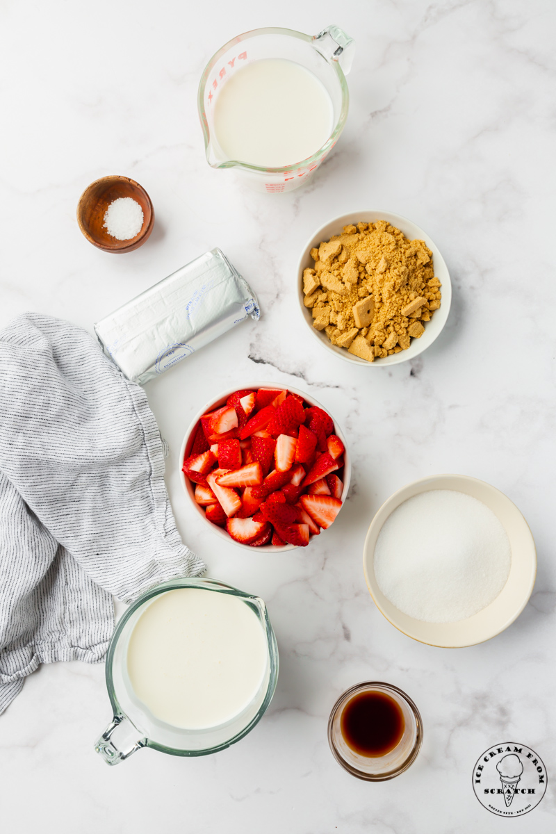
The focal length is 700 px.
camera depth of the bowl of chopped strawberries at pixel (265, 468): 0.53m
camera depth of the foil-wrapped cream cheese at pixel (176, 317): 0.58m
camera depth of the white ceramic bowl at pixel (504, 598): 0.55m
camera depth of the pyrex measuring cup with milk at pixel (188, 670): 0.52m
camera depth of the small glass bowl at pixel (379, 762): 0.57m
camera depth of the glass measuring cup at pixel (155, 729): 0.52m
